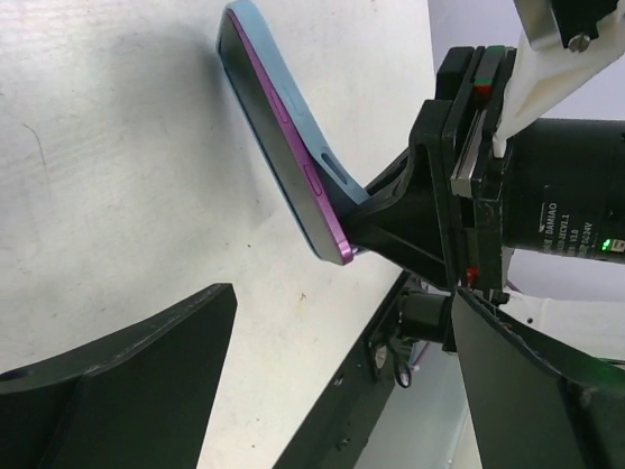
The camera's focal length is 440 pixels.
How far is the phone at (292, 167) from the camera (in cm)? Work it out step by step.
True size ≈ 15.2 cm
Opposite edges: (221, 24), (341, 264)
Size in pixels = √((341 − 221)² + (264 − 24)²) = 268 px
Depth = focal length × true size / size in pixels = 440 × 15.2 / 268 = 25.0 cm
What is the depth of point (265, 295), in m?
0.338
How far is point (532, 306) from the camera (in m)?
0.494
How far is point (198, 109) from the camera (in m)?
0.267
